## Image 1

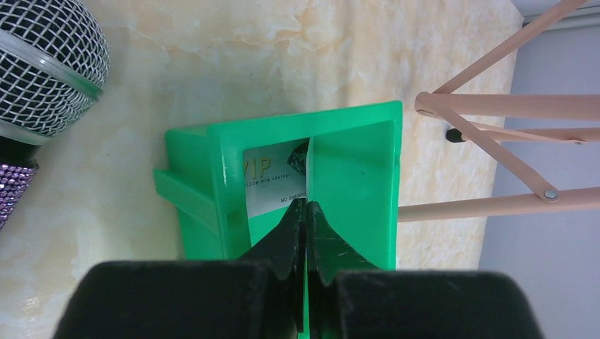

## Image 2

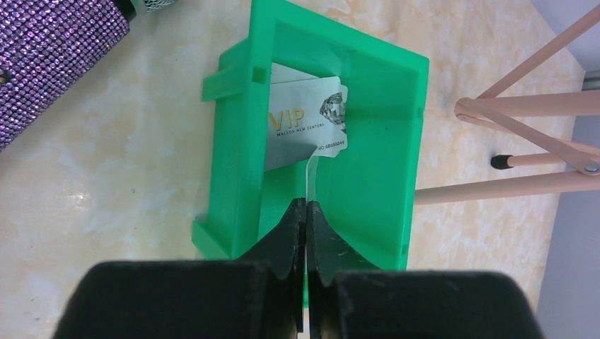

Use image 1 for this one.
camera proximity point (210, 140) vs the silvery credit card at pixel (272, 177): point (210, 140)
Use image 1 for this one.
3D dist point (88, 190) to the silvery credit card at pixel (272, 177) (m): 0.099
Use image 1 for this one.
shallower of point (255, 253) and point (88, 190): point (255, 253)
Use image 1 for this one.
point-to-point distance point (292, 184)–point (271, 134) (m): 0.098
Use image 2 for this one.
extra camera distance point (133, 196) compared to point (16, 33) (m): 0.065
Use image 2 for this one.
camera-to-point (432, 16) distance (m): 0.310
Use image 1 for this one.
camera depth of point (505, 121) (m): 0.649
